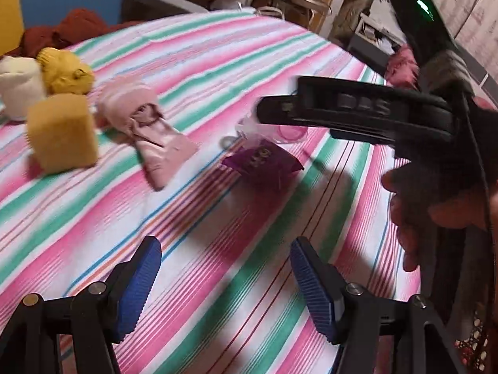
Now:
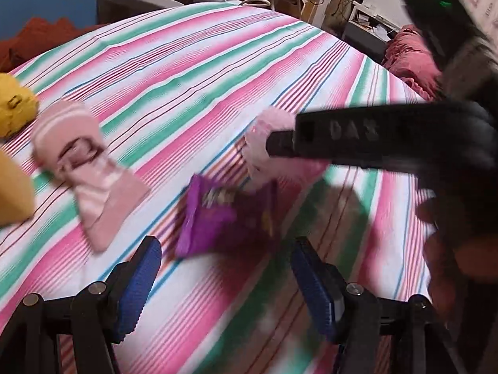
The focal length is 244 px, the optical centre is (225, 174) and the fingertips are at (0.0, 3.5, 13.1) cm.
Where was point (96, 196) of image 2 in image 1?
[158, 148]
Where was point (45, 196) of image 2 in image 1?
[107, 149]
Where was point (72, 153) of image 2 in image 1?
[140, 115]
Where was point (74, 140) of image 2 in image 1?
[144, 105]
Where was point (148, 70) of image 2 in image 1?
[186, 64]
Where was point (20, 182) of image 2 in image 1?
[92, 133]
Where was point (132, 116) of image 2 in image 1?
[178, 97]
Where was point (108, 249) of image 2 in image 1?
[166, 188]
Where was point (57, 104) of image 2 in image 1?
[119, 80]
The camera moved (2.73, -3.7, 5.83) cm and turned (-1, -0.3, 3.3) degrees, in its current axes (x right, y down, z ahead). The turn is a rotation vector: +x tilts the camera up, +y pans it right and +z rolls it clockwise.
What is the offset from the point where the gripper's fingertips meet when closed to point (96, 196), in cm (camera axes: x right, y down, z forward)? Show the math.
Same point in image 1: (158, 148)
Lens distortion: too large to triangulate
Depth ≈ 14.6 cm
Right of the camera ≈ -8.6 cm
Down from the camera ≈ 1.5 cm
From the fingertips = (right, down, depth) − fingertips = (-8.6, 1.5, 14.6) − (0.0, 3.5, 13.1) = (-8.6, -2.0, 1.5) cm
Would the fingertips close on that exact spot? no
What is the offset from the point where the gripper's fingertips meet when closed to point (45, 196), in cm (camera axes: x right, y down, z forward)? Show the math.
Same point in image 1: (107, 149)
Lens distortion: too large to triangulate
Depth ≈ 14.6 cm
Right of the camera ≈ -13.5 cm
Down from the camera ≈ 1.6 cm
From the fingertips = (right, down, depth) − fingertips = (-13.5, 1.6, 14.6) − (0.0, 3.5, 13.1) = (-13.5, -1.9, 1.5) cm
Would the fingertips close on that exact spot? no
